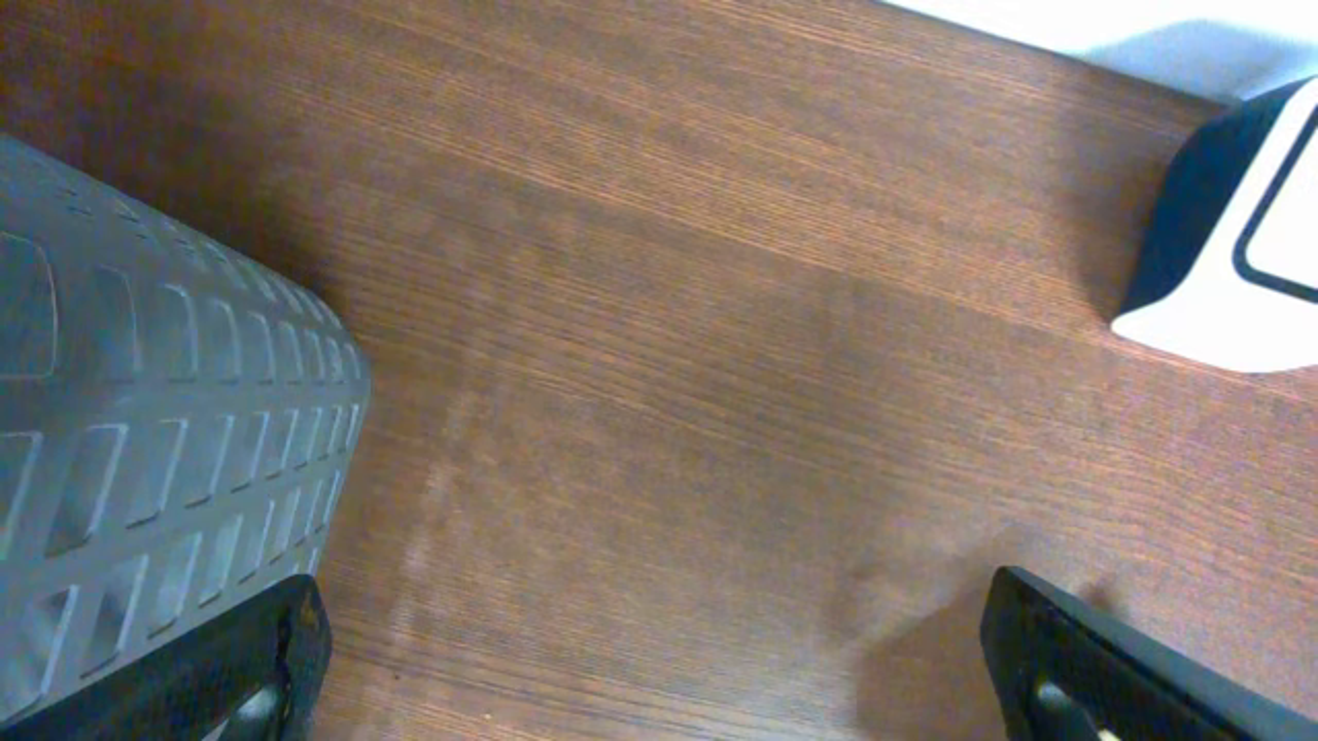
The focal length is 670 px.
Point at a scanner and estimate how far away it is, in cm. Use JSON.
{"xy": [1236, 227], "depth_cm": 29.7}
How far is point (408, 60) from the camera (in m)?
0.358
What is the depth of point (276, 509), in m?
0.251
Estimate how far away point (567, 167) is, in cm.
36.0
